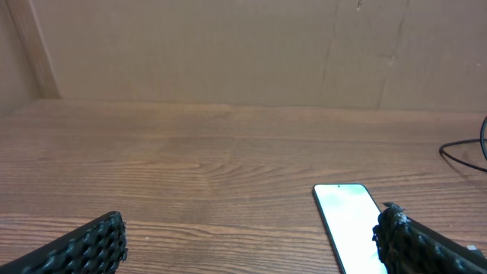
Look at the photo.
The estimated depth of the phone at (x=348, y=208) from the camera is 32 centimeters.
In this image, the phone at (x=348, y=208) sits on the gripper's right.
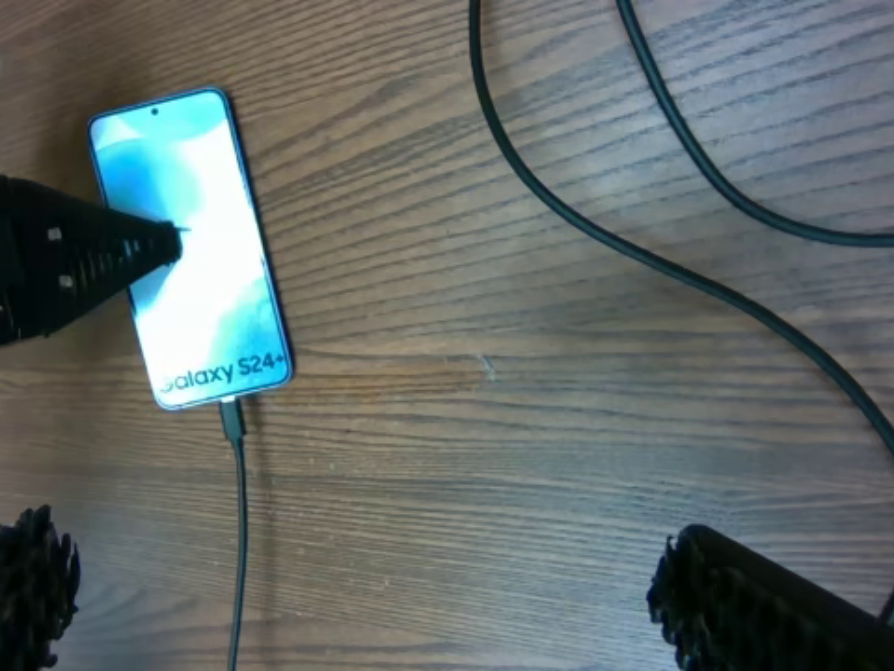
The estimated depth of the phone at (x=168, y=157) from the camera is 32 centimeters.
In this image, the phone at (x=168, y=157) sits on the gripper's left.
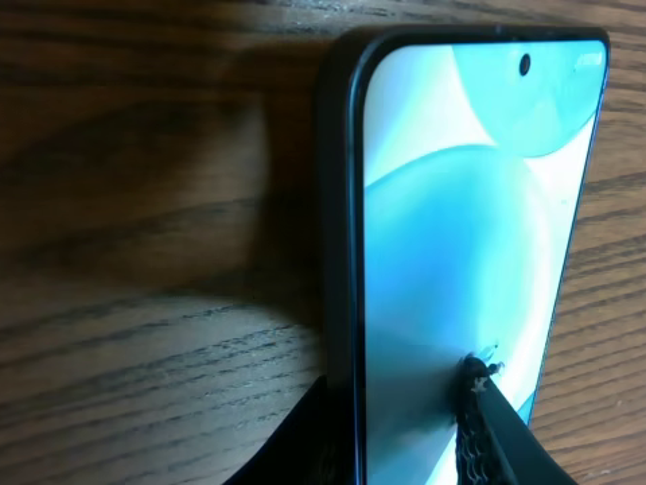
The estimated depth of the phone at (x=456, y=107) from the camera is 7 centimeters.
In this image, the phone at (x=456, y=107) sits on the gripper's right.
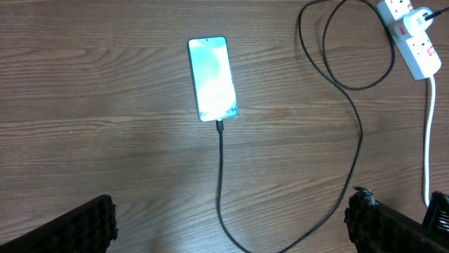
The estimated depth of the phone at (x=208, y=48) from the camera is 44 centimeters.
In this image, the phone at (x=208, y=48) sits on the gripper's left.
